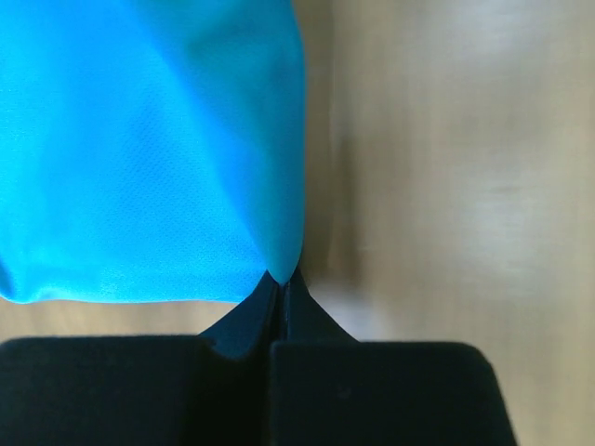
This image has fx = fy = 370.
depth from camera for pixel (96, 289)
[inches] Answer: 7.0
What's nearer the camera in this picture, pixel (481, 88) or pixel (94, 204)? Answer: pixel (481, 88)
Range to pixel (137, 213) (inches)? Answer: 6.3
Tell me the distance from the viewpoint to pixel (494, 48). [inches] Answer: 4.9
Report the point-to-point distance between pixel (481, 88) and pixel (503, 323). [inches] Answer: 3.6
